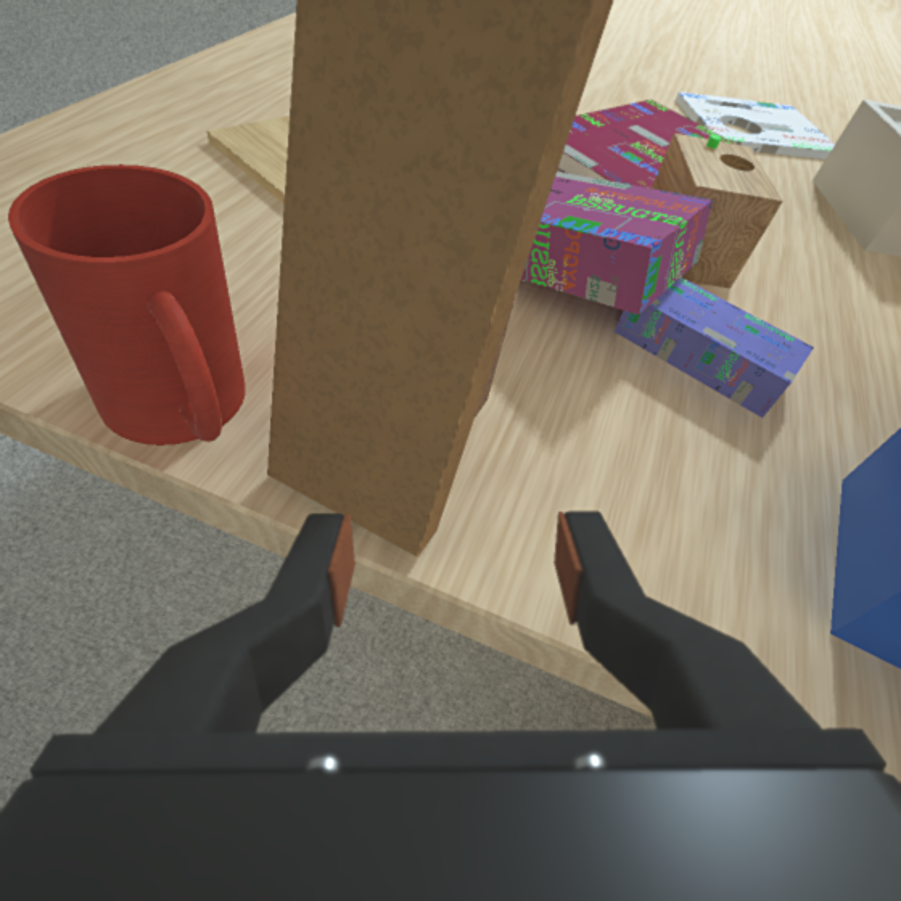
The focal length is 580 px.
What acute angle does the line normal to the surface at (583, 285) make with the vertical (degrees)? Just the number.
90
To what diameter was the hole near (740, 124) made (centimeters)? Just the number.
4.7
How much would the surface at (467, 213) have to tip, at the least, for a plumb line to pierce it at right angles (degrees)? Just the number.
77
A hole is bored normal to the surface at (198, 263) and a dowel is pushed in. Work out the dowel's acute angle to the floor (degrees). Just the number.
0
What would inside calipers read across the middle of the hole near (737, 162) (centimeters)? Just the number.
2.5
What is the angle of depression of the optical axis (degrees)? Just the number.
50
